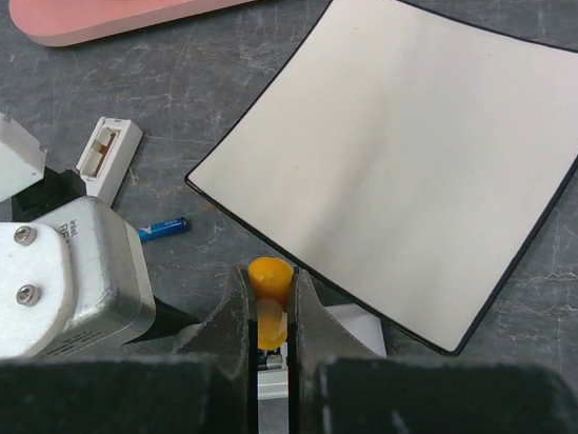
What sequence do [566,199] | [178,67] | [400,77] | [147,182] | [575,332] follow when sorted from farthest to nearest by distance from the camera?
1. [178,67]
2. [147,182]
3. [400,77]
4. [566,199]
5. [575,332]

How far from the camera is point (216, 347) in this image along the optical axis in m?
0.085

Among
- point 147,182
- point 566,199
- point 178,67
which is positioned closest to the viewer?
point 566,199

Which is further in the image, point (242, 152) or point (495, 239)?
point (242, 152)

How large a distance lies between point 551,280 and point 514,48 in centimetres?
16.5

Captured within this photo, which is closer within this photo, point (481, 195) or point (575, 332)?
point (575, 332)

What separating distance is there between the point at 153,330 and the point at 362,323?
12.8cm

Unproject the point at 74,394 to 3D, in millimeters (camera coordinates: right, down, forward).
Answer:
(-17, 14, 32)

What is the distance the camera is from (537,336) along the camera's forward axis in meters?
0.229

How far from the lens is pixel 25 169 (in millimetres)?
120

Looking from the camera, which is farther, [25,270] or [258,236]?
[258,236]

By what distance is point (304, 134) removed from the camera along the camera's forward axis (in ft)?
1.004

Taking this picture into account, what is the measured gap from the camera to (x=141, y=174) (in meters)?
0.344

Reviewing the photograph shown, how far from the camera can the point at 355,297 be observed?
0.832ft

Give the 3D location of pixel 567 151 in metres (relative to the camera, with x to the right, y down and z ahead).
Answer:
(0.169, -0.040, 0.251)

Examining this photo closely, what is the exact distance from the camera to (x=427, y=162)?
10.84 inches

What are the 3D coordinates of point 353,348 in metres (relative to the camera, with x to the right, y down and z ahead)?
(0.013, 0.027, 0.085)

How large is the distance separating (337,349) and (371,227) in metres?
0.189

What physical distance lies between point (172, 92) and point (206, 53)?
0.049 metres

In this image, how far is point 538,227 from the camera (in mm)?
242

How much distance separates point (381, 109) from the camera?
0.984ft

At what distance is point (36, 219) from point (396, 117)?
0.241 m

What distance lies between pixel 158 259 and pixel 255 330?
0.716ft
